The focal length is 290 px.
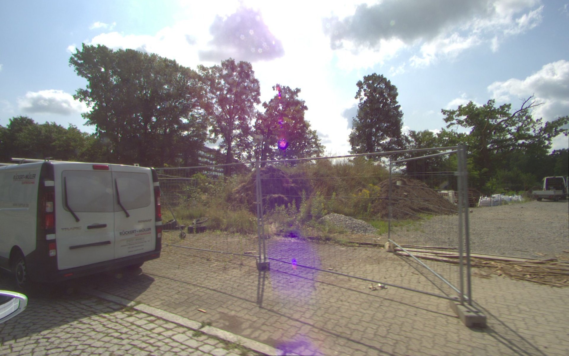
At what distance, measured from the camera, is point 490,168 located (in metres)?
49.9

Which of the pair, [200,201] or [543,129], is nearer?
[200,201]

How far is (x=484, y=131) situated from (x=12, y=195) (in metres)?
61.3

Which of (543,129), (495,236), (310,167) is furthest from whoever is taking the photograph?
(543,129)

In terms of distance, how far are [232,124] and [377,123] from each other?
30.5 meters

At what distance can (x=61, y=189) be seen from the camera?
4.12 metres

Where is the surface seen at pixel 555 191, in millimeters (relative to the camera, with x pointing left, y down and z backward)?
(-27575, 815, -29663)

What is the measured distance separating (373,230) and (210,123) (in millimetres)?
55243

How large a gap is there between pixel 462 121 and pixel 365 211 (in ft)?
179

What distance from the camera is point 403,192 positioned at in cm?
1627

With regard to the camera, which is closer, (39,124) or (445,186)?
(445,186)

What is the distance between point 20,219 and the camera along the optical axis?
4231mm

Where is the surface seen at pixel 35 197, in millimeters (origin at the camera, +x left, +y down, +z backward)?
(3492, 191, -4076)

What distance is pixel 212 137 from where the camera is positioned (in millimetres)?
65794

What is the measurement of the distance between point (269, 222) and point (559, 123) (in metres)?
59.5

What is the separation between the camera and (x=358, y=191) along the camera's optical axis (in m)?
14.4

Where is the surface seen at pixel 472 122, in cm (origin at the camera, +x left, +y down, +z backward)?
(-3566, -1122, -5537)

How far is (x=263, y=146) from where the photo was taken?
59.4 meters

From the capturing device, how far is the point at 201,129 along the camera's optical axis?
66.3m

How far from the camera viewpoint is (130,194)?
16.1 feet

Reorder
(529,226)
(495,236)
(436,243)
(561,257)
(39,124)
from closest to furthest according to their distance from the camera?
(561,257)
(436,243)
(495,236)
(529,226)
(39,124)

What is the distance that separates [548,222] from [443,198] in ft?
20.2

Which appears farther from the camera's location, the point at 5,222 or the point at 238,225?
the point at 238,225
